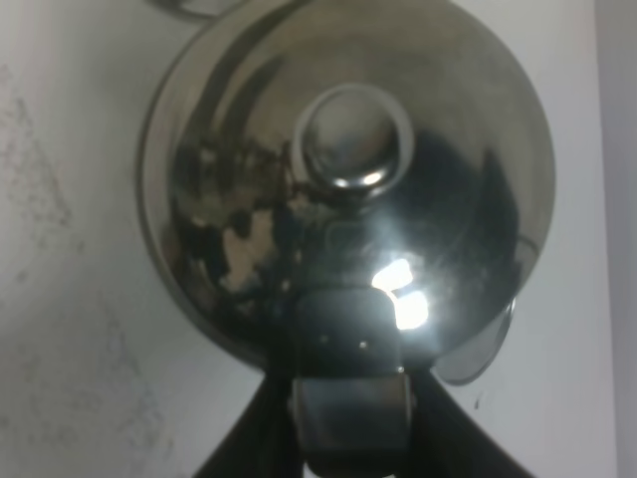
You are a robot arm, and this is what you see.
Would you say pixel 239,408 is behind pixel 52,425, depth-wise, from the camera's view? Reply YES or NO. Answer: YES
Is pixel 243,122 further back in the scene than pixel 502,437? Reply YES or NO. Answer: NO
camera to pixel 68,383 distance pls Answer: ~19.1 centimetres
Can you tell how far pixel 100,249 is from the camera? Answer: ~19.2 centimetres
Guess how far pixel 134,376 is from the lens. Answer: ~20.8 centimetres
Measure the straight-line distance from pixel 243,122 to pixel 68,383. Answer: ~12.4 centimetres
